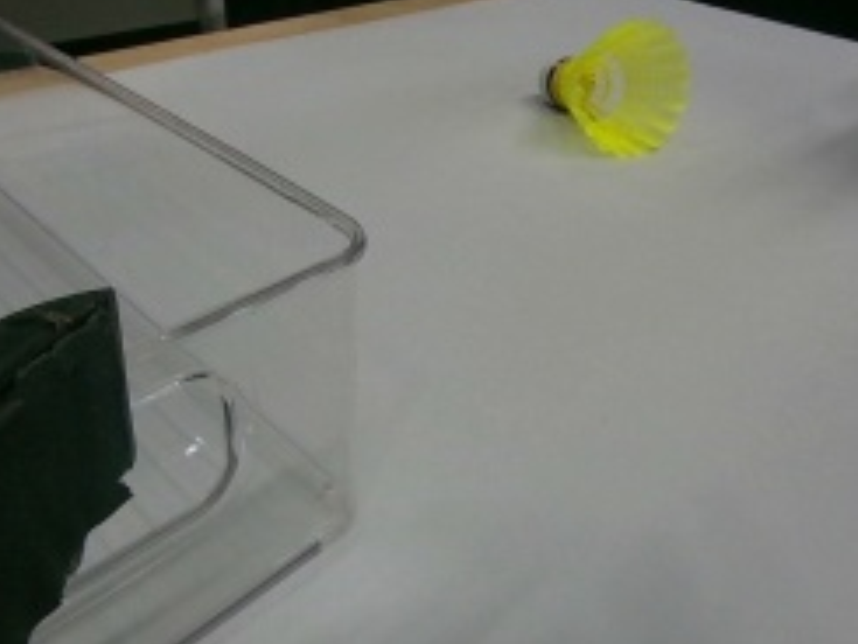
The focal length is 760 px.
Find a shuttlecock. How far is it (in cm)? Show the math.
Pixel: (618, 85)
Opposite edges: (582, 128), (673, 37)
Span in the image = √((673 - 582)² + (128 - 37)²) = 129 px
Real span ≈ 6.3 cm
Distance from the camera = focal length · real span / span in the image = 760 · 6.3 / 129 = 37.1 cm
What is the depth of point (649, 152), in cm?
37.5
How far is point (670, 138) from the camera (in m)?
0.390
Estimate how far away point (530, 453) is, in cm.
20.6
